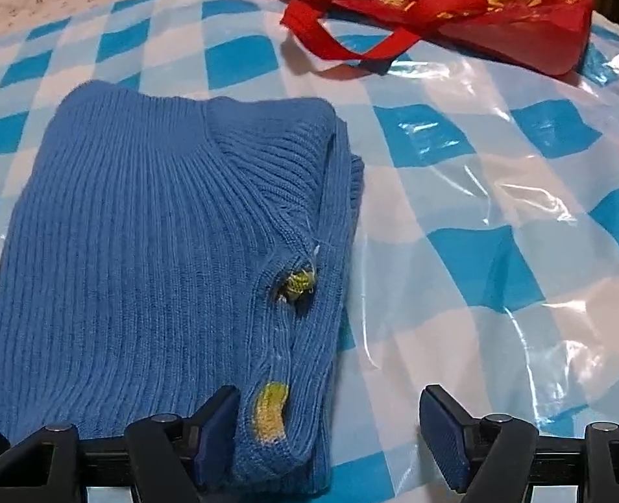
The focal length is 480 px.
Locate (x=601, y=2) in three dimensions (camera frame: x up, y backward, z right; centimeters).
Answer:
(69.7, -102.0, 78.0)

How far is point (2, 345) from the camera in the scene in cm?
19.0

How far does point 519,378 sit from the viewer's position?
0.199m

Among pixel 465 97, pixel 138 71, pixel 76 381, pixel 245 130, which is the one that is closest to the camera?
pixel 76 381

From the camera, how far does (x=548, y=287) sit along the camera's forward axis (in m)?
0.231

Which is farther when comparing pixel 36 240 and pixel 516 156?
pixel 516 156

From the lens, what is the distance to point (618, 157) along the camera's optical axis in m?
0.280

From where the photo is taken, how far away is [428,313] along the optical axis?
21.9cm

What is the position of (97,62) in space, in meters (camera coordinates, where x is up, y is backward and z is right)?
(0.185, -0.414, -0.206)

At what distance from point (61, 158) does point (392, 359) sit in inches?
8.42

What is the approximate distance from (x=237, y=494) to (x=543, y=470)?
0.348 ft

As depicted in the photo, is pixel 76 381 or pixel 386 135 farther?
pixel 386 135

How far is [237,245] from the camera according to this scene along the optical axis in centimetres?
19.4

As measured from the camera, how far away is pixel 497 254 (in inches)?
9.80

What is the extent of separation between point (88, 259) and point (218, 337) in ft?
0.257

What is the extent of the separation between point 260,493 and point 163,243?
0.359 feet

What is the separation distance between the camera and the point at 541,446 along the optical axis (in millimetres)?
82

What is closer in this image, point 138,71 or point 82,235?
point 82,235

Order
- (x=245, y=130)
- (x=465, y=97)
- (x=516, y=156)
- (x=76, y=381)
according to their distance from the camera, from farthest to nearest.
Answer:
(x=465, y=97), (x=516, y=156), (x=245, y=130), (x=76, y=381)

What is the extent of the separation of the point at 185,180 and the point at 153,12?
0.337 meters

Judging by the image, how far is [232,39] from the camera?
387 mm

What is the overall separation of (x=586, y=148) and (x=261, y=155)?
0.230m

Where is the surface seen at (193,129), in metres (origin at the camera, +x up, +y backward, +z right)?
(0.069, -0.264, -0.066)
